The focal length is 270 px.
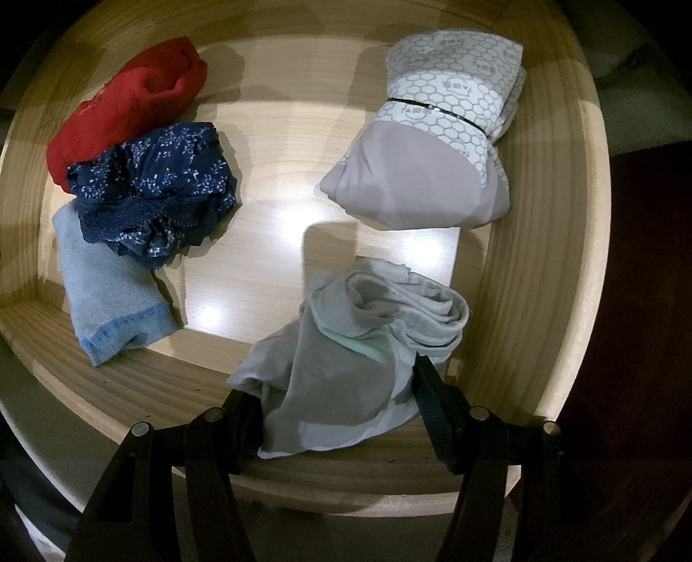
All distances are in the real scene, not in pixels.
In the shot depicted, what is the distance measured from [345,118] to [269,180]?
0.059m

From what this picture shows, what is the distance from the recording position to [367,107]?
0.131 meters

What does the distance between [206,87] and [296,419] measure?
20.4cm

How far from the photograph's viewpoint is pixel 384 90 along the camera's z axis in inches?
5.02

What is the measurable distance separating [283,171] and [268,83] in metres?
0.067

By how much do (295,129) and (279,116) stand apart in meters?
0.014

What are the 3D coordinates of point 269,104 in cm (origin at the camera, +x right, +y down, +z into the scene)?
(-4.4, -11.7, 12.8)

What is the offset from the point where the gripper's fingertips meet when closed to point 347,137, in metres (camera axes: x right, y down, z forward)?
(0.003, -0.128, 0.006)

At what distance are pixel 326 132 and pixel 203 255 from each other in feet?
0.353

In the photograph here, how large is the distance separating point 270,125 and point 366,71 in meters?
0.071

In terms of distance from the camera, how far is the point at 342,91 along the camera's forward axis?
0.127 metres

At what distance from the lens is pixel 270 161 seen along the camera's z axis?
0.138 m

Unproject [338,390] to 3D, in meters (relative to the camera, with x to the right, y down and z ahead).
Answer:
(-0.001, 0.032, 0.085)

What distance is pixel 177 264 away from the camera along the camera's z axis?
6.07 inches

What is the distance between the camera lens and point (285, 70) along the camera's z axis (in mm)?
122

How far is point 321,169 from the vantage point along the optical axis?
139mm

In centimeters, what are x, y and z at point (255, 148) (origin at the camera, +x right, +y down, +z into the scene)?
(-5.1, -8.7, 13.5)

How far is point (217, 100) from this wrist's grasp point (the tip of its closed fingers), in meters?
0.184

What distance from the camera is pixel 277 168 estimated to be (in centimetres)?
13.9

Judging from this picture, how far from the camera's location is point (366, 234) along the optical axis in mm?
151
